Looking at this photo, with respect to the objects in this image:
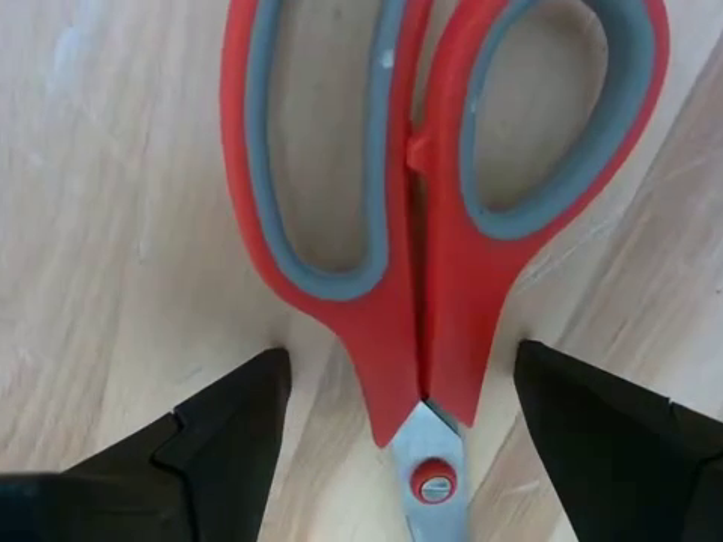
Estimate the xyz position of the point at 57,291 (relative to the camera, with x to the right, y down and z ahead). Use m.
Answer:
(-0.056, 0.004, 0.088)

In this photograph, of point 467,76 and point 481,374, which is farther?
point 481,374

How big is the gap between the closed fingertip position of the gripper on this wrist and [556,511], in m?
0.05

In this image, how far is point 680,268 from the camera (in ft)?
0.30

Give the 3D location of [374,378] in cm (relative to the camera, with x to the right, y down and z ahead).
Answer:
(0.2, 2.1, 9.4)

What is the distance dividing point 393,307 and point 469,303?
0.045ft

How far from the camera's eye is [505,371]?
0.10m

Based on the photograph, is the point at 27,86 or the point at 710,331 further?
the point at 710,331

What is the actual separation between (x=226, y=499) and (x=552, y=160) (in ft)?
0.25

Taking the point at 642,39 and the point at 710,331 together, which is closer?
the point at 642,39

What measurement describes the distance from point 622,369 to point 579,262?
26 mm

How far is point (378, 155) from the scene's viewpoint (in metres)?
0.08

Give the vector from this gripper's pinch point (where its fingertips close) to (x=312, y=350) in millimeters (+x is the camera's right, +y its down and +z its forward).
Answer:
(-17, -5, -18)

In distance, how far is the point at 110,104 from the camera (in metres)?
0.08

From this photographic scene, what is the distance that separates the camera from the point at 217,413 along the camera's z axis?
0.237 ft

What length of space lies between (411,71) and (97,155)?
53 millimetres

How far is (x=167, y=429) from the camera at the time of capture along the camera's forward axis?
6.7cm

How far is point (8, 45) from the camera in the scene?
7.4cm

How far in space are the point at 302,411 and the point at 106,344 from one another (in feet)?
0.13

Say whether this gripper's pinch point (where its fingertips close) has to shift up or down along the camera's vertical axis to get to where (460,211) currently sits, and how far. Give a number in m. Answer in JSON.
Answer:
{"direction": "up", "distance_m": 0.030}

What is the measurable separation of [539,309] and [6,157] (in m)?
0.10

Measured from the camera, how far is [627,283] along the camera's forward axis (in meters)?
0.09

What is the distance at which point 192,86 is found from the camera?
0.252 feet

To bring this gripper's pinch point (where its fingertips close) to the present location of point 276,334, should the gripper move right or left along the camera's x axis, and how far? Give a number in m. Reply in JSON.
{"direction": "left", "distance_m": 0.024}

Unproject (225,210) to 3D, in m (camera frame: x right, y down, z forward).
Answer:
(-0.024, -0.010, 0.084)
